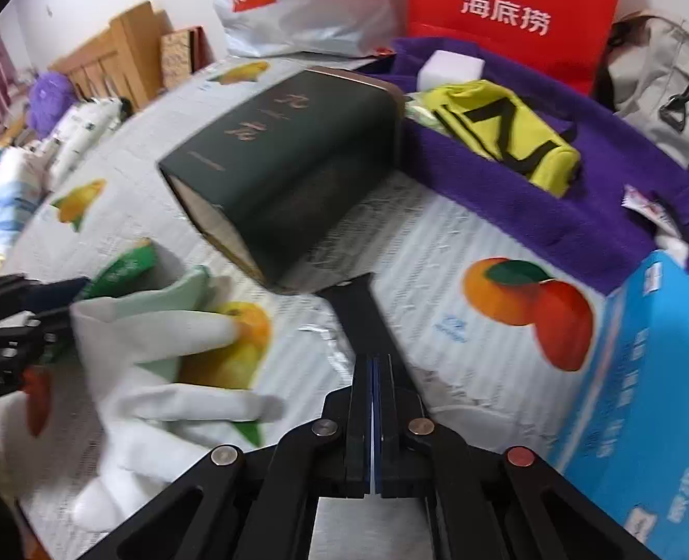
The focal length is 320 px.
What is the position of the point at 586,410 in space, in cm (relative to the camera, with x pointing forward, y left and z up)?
(9.8, -10.3, -5.7)

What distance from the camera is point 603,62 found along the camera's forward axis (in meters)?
0.19

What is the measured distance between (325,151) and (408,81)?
6.54 inches

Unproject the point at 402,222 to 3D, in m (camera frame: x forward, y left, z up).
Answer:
(0.181, -0.034, 0.034)

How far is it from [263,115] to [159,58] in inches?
32.66

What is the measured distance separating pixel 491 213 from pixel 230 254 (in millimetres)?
150

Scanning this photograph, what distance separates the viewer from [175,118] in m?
0.28

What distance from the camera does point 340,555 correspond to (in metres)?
0.10

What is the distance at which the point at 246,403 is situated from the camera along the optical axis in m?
0.12

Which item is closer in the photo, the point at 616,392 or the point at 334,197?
the point at 616,392

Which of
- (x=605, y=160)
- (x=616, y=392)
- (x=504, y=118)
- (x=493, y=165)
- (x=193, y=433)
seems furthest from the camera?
(x=605, y=160)

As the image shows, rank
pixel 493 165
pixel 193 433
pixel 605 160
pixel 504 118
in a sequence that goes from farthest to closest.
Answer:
pixel 605 160 > pixel 504 118 > pixel 493 165 > pixel 193 433

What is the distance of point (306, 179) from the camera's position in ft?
0.44

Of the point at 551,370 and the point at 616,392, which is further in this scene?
the point at 551,370

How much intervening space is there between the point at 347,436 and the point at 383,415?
0.044 ft

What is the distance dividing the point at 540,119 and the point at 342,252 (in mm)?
180

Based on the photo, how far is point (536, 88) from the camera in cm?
24.1

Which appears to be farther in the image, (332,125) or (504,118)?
(504,118)

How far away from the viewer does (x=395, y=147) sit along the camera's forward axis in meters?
0.18

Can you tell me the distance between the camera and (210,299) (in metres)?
0.17

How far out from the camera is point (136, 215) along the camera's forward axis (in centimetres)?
20.7

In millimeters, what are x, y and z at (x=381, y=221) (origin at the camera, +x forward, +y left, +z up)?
(182, -21, 34)

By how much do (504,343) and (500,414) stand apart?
0.04 m
